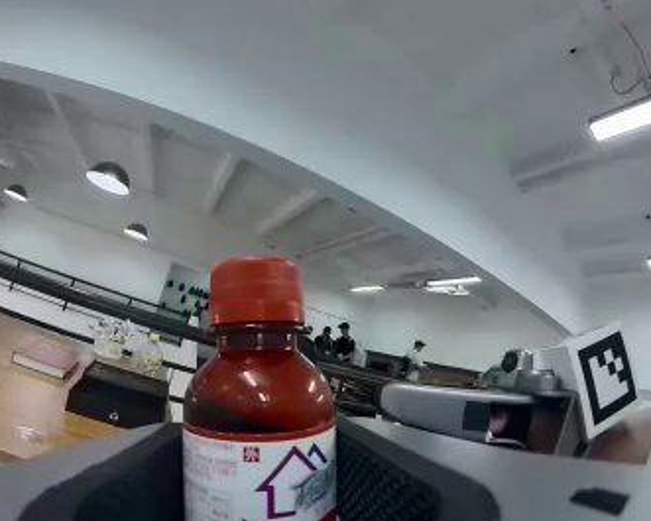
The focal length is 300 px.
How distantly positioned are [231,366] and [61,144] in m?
6.793

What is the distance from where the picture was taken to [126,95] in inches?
53.54

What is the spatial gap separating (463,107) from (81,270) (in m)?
7.616

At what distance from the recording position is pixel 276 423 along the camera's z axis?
0.229 ft

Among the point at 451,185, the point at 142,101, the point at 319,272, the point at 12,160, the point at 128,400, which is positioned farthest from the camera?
the point at 319,272

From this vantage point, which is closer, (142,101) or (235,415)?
(235,415)

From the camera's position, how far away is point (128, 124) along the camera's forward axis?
149.39 inches

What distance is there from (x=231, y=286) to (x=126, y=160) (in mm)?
6307

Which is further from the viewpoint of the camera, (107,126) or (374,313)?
(374,313)

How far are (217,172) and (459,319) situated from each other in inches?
218.97

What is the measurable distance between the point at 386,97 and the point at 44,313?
284.05 inches

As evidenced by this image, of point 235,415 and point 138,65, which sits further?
point 138,65

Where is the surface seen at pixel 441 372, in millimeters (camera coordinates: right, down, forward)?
(2437, 2248, 5912)

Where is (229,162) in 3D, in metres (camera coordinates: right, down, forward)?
(-1.559, -1.676, 4.650)

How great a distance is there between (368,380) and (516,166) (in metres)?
3.029

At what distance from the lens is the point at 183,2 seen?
1.650 m

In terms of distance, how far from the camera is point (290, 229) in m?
6.571

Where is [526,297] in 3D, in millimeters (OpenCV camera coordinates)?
(2172, 377, 3041)

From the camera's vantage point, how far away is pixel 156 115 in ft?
4.980

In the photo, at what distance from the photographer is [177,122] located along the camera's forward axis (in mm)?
1580

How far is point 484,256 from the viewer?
273.0cm

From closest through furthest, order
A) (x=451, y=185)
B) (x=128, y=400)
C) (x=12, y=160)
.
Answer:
(x=128, y=400)
(x=451, y=185)
(x=12, y=160)

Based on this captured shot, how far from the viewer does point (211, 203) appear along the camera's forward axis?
6.095m
